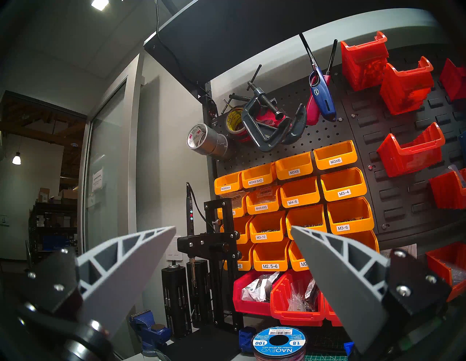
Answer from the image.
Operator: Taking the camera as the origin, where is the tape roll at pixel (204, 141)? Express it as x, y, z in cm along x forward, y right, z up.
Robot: 51.4, -8.1, 11.7
